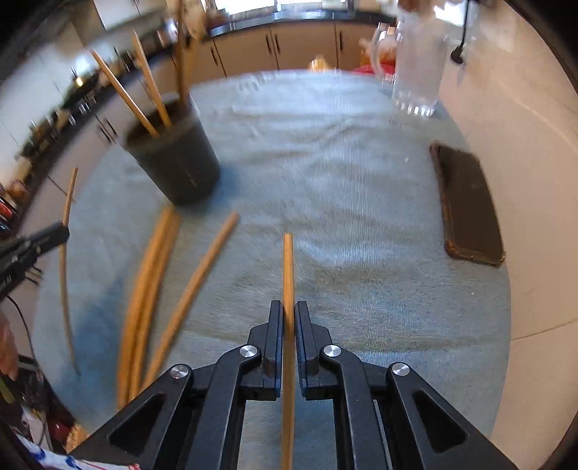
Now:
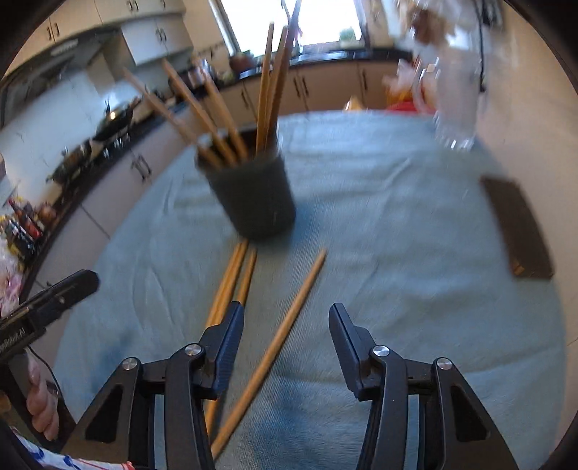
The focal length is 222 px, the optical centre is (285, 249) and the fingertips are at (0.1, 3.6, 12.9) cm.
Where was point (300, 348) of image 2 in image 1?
[205, 306]
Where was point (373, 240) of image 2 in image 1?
[287, 204]
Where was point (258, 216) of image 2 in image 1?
[178, 182]
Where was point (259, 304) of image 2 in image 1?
[177, 266]
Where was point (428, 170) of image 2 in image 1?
[369, 134]
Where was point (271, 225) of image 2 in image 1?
[192, 189]
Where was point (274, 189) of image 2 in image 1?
[191, 156]
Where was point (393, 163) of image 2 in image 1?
[329, 125]
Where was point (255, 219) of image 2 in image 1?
[178, 186]
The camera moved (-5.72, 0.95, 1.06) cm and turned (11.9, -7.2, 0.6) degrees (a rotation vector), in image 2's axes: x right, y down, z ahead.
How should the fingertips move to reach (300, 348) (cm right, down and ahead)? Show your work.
Match in image 1: (205, 306)
Lens distortion: too large to triangulate
Depth by eye ≈ 16.0 cm
Right of the camera ≈ 1.2 cm
Down from the camera ≈ 7.7 cm
From the fingertips = (right, down, depth) - fingertips = (1.2, 7.7, 16.0) - (0.1, 3.6, 12.9) = (1.1, 4.1, 3.1) cm
Between the fingers? no
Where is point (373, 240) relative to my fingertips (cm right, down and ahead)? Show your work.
Match in image 1: (287, 204)
Lens distortion: too large to triangulate
Depth by eye ≈ 20.3 cm
Right of the camera ≈ 8.6 cm
Down from the camera ≈ -0.9 cm
From the fingertips = (right, down, depth) - fingertips = (8.6, -0.9, 20.3) - (0.1, 3.6, 12.9) = (8.5, -4.5, 7.4) cm
Between the fingers? no
